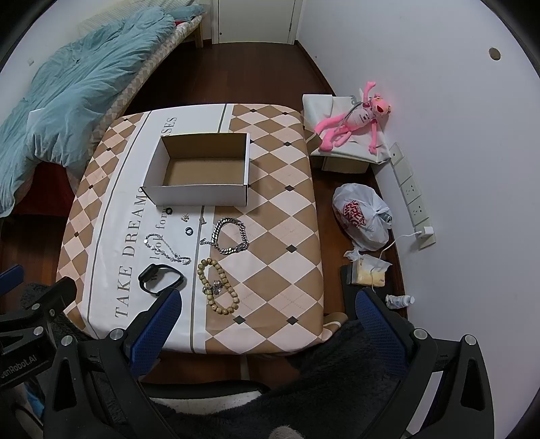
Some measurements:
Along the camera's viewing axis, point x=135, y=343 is 60 millimetres out.
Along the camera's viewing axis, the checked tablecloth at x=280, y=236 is 359 millimetres out.
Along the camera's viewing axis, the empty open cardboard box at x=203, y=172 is 392 millimetres out.
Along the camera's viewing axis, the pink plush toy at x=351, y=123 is 798 millimetres out.
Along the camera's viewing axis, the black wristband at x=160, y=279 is 312 millimetres out.
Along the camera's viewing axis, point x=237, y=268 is 333 millimetres out.
